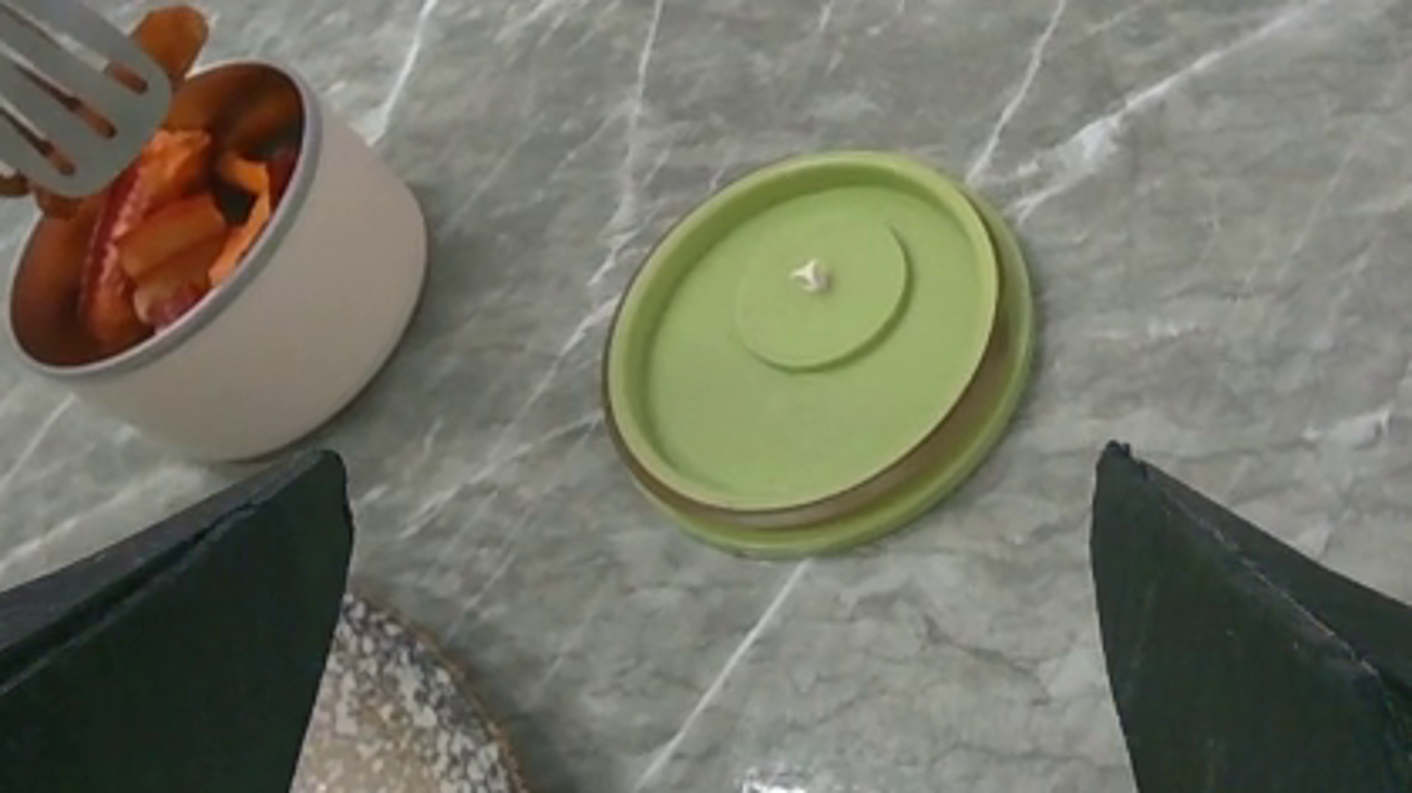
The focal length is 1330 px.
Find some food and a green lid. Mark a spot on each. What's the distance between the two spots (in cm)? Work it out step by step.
Food: at (163, 236), depth: about 41.2 cm
Green lid: at (818, 354), depth: about 32.7 cm
Difference in the image plane: about 20.4 cm
Depth difference = 41.2 - 32.7 = 8.5 cm
Total distance = sqrt(difference in the image plane^2 + depth difference^2) = sqrt(20.4^2 + 8.5^2) = 22.1 cm
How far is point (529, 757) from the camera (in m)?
0.315
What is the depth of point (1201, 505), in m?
0.122
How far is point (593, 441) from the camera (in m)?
0.360
